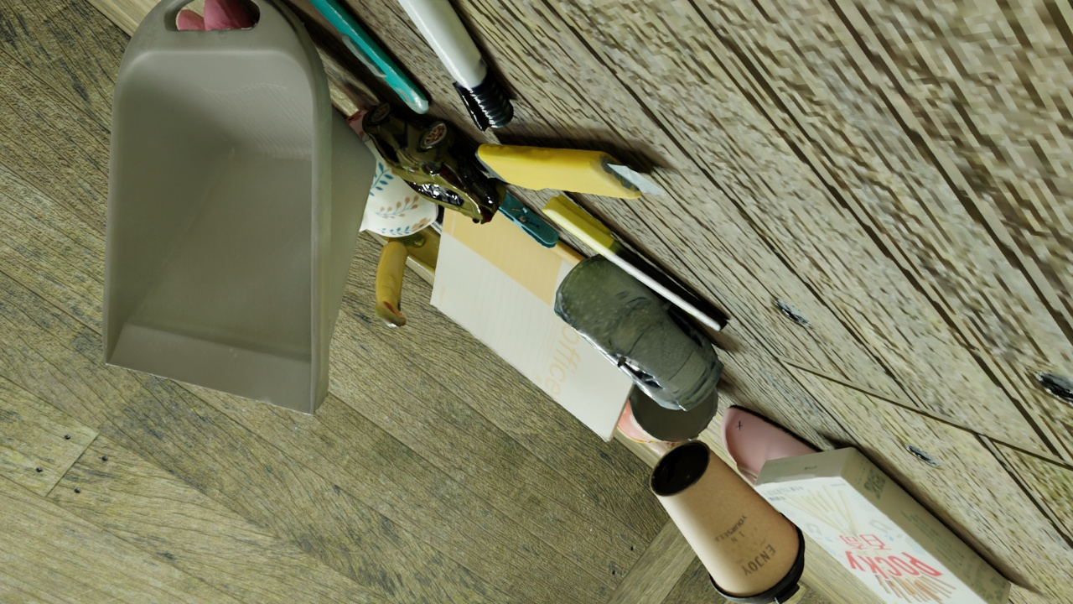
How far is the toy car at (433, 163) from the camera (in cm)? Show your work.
Edges: (368, 108), (492, 219)
Physical size ≈ 11.8 cm
Size in the image = √((492 - 368)² + (219 - 108)²) = 166 px
Focal length ≈ 770 px
Depth = focal length × physical size / size in the image = 770 × 11.8 / 166 = 54.7 cm
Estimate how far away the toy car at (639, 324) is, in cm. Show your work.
Edges: (572, 268), (712, 394)
Physical size ≈ 12.2 cm
Size in the image = √((712 - 572)² + (394 - 268)²) = 188 px
Depth = focal length × physical size / size in the image = 770 × 12.2 / 188 = 50.0 cm
